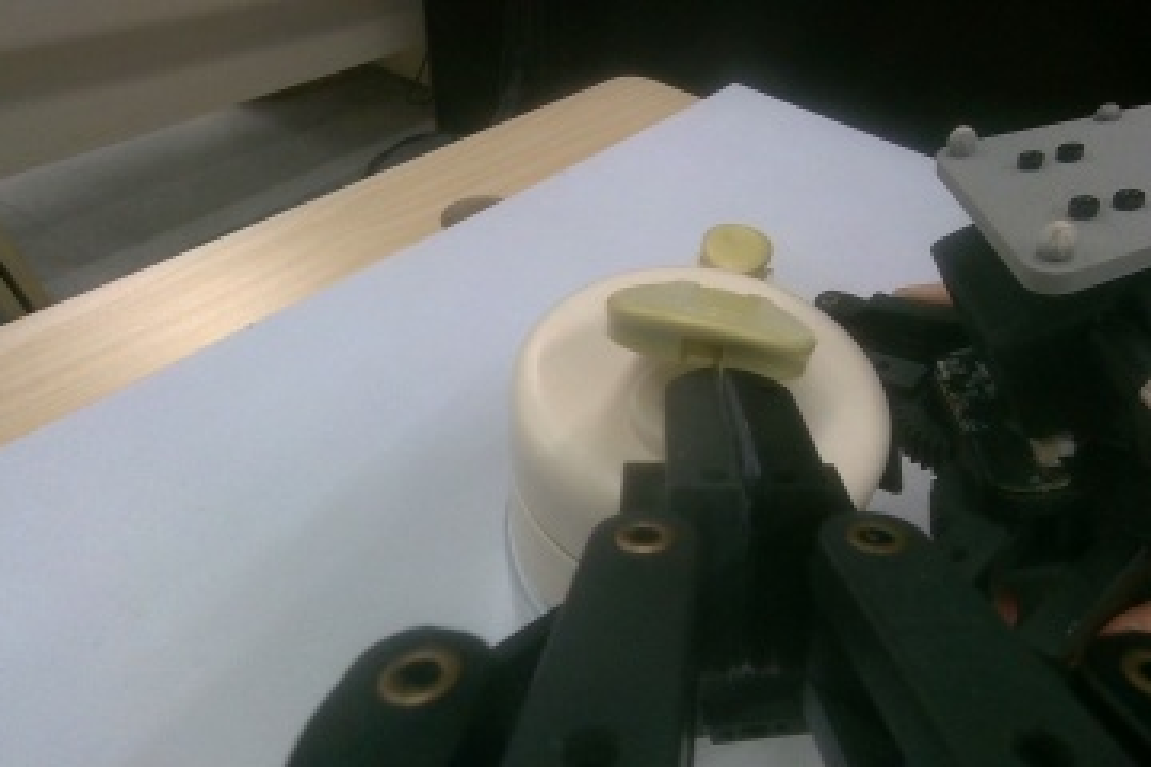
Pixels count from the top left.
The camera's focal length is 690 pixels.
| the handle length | 30 mm |
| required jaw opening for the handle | 12 mm |
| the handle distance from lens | 97 mm |
